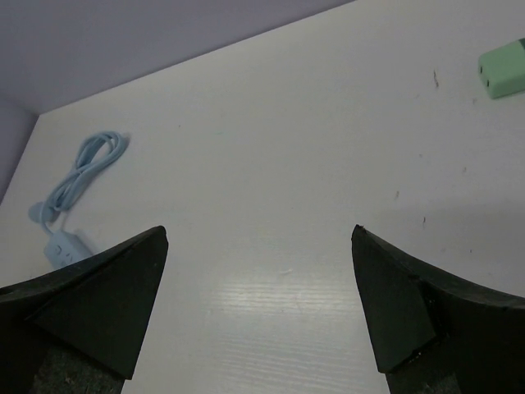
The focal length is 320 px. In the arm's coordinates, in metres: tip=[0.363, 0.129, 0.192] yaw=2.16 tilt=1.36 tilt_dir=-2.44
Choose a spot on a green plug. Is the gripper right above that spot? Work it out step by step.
Green plug: pixel (502, 66)
Spot straight below the gripper: (358, 293)
Offset right in the picture ≈ 0.160 m
Offset up in the picture ≈ 0.183 m
Picture right, in the arm's axes = (cos(yaw), sin(yaw)) = (cos(2.16), sin(2.16)) = (-0.556, 0.831)
Picture up, in the arm's axes = (-sin(yaw), cos(yaw)) = (-0.831, -0.556)
Move = offset right × picture right + offset up × picture up = 0.160 × (-0.556, 0.831) + 0.183 × (-0.831, -0.556) = (-0.241, 0.031) m
Goal = tip + move = (0.363, 0.129) + (-0.241, 0.031) = (0.122, 0.160) m
Distance to move = √((-0.241)² + 0.031²) = 0.243 m
Lined up (within 0.02 m)? 0.243 ≥ 0.02, so no
